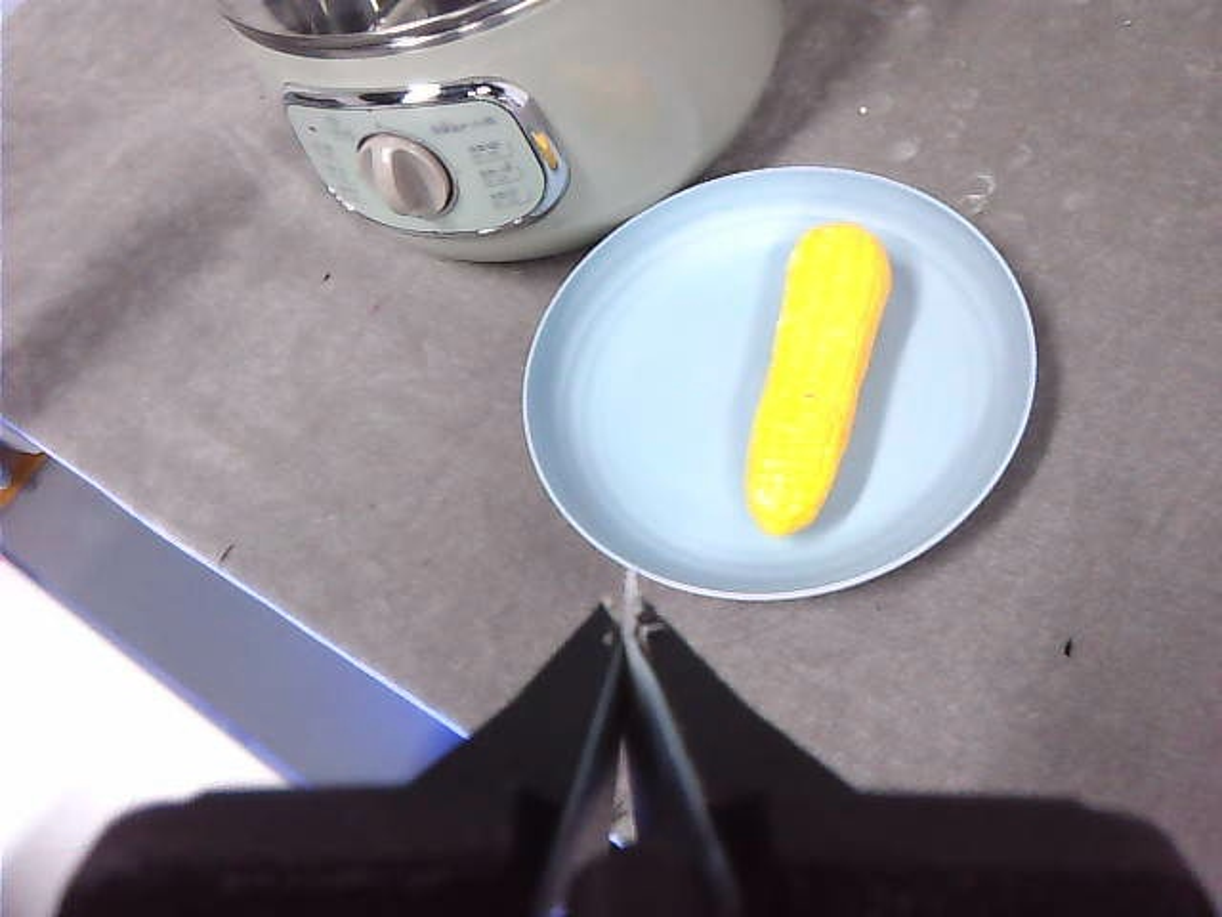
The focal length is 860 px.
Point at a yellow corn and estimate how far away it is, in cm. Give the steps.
Position in the image: (837, 277)
Edge pixels: (771, 370), (859, 389)
Size in pixels = sqrt((859 - 771)**2 + (389 - 370)**2) = 90 px
Physical size ~ 3.3 cm
Depth = focal length * physical size / size in pixels = 860 * 3.3 / 90 = 31.5 cm
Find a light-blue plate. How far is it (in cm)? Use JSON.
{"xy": [652, 352], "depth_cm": 38.2}
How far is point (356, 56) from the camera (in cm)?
32.0
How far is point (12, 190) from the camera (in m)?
0.580
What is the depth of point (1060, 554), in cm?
30.3
